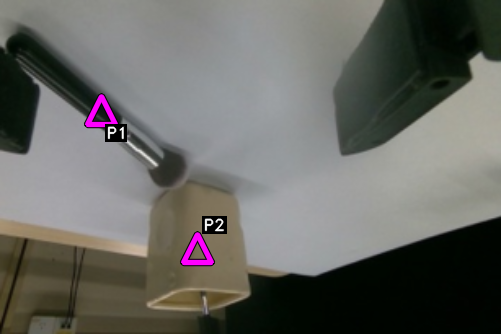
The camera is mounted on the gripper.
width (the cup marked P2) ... 3.8 in.
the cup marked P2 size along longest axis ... 5.4 in.
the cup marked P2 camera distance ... 10.6 in.
